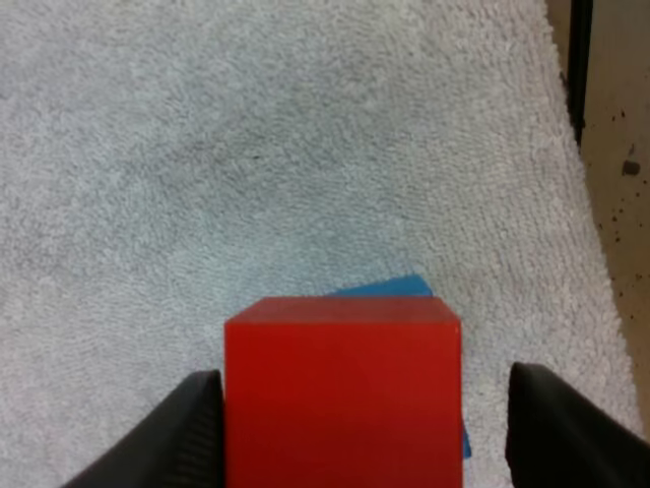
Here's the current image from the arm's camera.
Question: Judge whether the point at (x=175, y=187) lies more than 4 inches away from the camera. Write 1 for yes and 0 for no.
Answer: 1

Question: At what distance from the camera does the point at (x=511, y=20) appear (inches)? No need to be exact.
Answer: 7 inches

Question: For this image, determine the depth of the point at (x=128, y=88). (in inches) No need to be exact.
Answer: 7 inches

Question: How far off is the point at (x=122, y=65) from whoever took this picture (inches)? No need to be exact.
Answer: 7 inches

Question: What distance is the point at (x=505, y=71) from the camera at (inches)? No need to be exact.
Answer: 7 inches

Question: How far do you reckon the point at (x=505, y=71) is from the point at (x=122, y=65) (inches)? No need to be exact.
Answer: 4 inches

